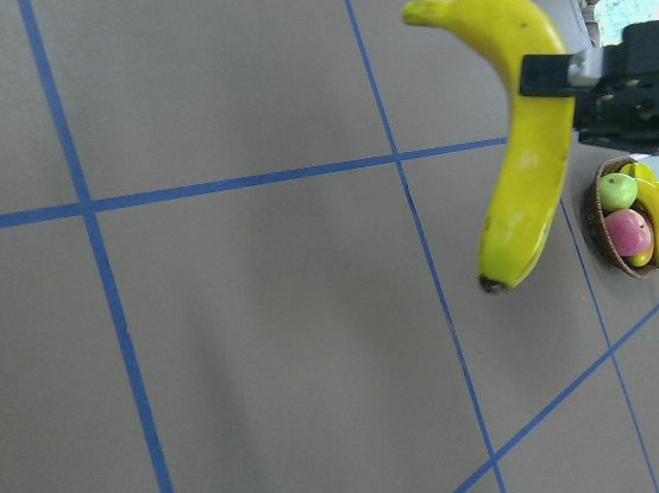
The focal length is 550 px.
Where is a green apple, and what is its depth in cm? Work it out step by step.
Position in the image: (616, 189)
Edges: (617, 174), (617, 209)
Apparent size = 209 - 174 = 35 px
Actual size ≈ 6.6 cm
Distance = focal length × actual size / apparent size = 550 × 6.6 / 35 = 103.7 cm
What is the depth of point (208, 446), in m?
0.451
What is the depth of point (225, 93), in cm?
54.8
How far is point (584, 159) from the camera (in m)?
1.068
